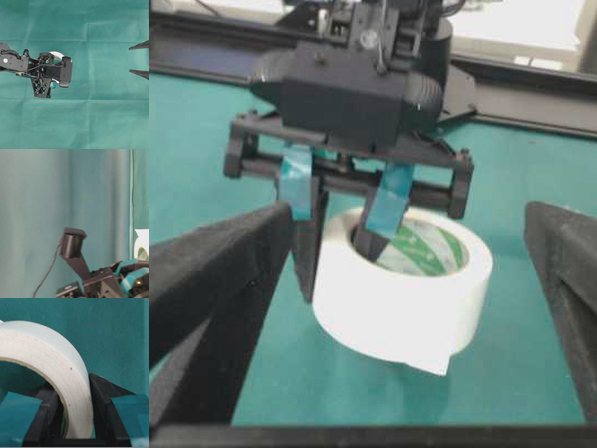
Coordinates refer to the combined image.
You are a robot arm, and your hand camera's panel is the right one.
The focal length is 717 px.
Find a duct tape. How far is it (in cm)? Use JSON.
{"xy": [402, 289], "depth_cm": 35.9}
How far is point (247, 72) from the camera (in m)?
0.841
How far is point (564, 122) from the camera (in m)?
0.862
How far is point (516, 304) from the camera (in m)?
0.553
